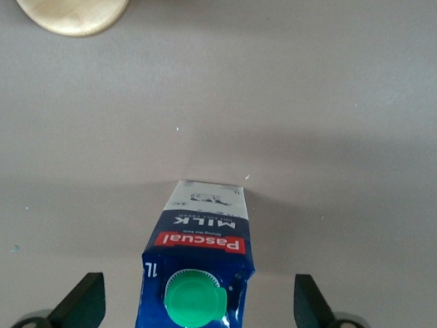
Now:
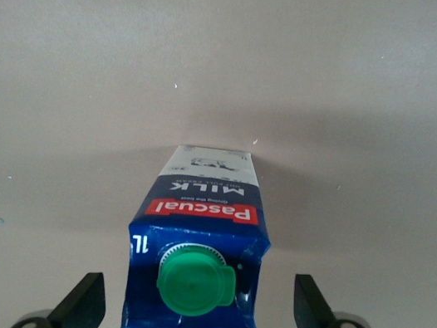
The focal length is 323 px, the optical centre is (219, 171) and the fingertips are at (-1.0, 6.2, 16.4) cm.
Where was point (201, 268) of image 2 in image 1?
[199, 289]
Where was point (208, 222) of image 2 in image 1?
[205, 252]
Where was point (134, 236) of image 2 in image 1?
[146, 263]
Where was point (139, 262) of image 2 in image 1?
[149, 285]
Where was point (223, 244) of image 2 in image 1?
[217, 270]
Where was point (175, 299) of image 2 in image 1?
[179, 315]
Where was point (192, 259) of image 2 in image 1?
[192, 282]
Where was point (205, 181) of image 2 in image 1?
[203, 215]
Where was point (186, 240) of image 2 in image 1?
[187, 266]
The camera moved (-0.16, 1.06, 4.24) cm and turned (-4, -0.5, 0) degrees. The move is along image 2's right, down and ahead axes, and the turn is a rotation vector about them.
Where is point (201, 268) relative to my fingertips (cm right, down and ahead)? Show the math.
In image 1: (199, 289)
Lens distortion: small
With the camera's turn undone = (199, 289) rotated by (4, 0.5, 0) degrees = (202, 264)
Shift in y = 264 - 268 = -4 px, too small to triangulate
Estimated depth: about 14.5 cm
Right of the camera = (x - centre x) * depth / focal length = (201 - 219) * 14.5 / 323 = -0.8 cm
Down from the camera = (y - centre y) * depth / focal length = (268 - 171) * 14.5 / 323 = 4.4 cm
Offset = (right, down, depth) - fingertips = (-0.8, 4.4, 14.5) - (-1.0, 6.2, 16.4) = (0.2, -1.8, -1.9) cm
Would the fingertips close on that exact spot? no
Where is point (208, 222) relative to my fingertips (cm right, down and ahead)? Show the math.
In image 1: (205, 252)
Lens distortion: small
With the camera's turn undone = (205, 252) rotated by (4, 0.5, 0) degrees = (208, 228)
Shift in y = 228 - 222 = 6 px, too small to triangulate
Estimated depth: about 16.0 cm
Right of the camera = (x - centre x) * depth / focal length = (208 - 219) * 16.0 / 323 = -0.5 cm
Down from the camera = (y - centre y) * depth / focal length = (222 - 171) * 16.0 / 323 = 2.5 cm
Offset = (right, down, depth) - fingertips = (-0.5, 2.5, 16.0) - (-1.0, 6.2, 16.4) = (0.5, -3.7, -0.4) cm
Would the fingertips close on that exact spot? no
